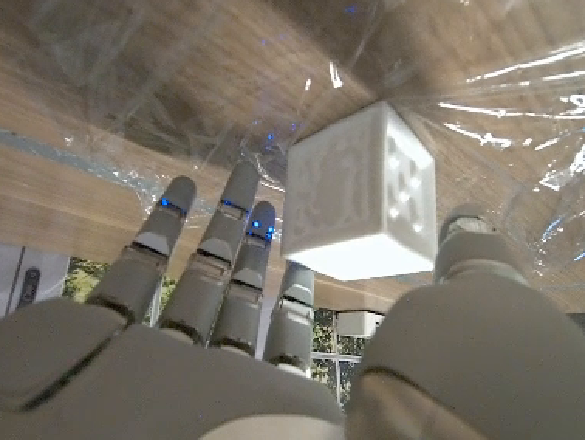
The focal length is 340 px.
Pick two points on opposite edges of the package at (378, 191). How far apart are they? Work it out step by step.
Real span ≈ 6.4 cm
Edge pixels: (287, 193), (435, 190)
Apparent span = √((435 − 287)² + (193 − 190)²) = 148 px
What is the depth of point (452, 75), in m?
0.12
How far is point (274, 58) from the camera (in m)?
0.12
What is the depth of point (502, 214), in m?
0.23
